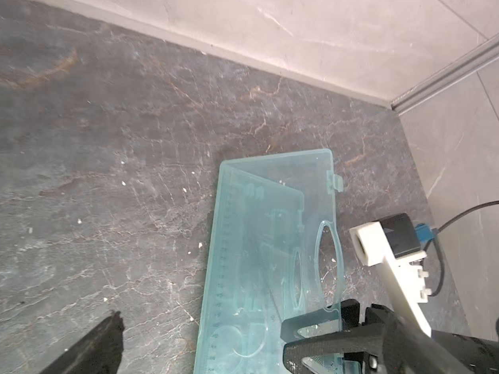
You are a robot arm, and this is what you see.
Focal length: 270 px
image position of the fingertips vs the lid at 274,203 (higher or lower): Lower
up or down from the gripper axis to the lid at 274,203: Down
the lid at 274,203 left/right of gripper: Right
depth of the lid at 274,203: 0.411 meters
